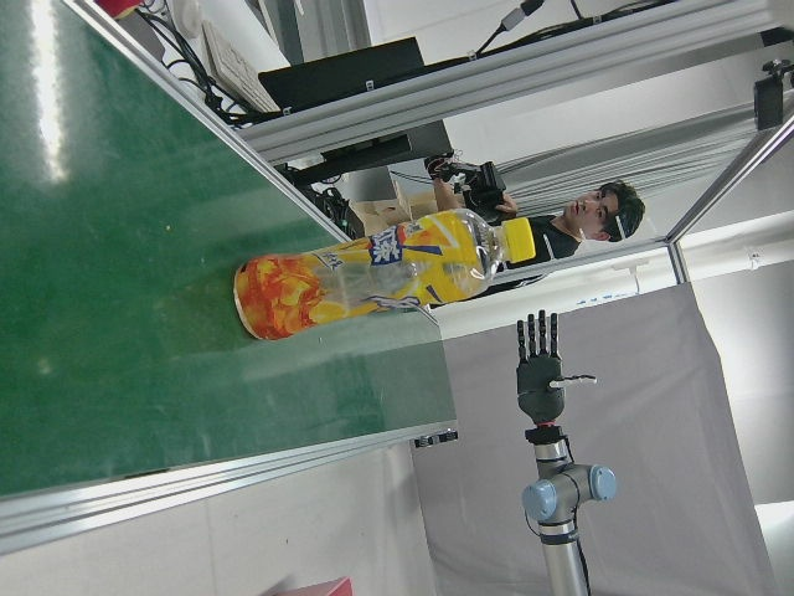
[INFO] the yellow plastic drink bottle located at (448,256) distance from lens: 39cm
